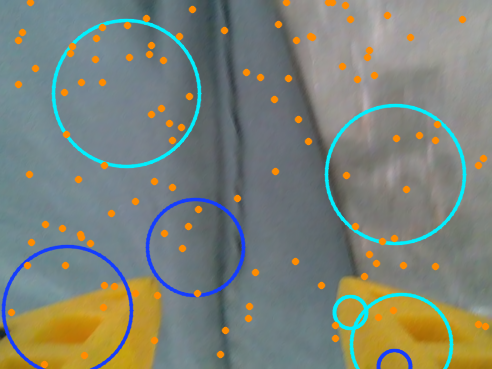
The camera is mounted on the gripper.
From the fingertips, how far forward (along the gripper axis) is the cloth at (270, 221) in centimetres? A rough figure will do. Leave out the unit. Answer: 7
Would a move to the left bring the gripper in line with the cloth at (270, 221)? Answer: No.
